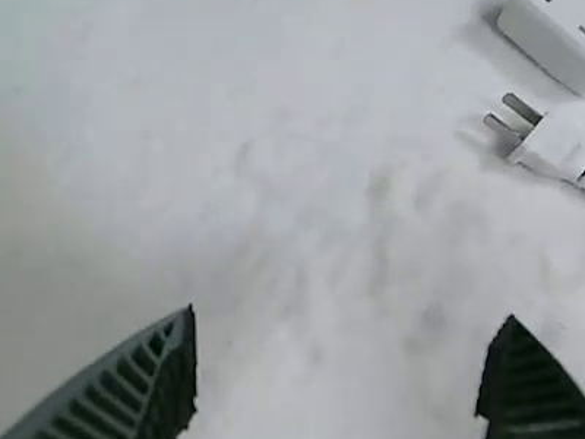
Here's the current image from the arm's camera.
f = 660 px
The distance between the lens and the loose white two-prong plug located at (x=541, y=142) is 24.1 centimeters.
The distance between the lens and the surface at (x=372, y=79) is 26.5 centimeters.
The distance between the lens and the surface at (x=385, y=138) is 25.2 centimeters.
